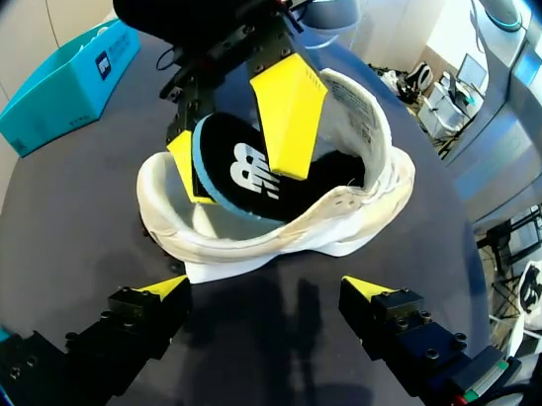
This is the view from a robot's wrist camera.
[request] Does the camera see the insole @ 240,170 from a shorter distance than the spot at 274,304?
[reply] yes
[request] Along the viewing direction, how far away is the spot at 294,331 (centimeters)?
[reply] ~17.3 cm
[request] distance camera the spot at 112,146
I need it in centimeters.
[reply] ~24.4 cm
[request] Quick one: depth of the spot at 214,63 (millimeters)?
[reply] ~103 mm
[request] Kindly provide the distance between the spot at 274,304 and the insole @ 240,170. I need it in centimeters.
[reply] ~14.3 cm
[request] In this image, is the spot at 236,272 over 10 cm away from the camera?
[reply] yes
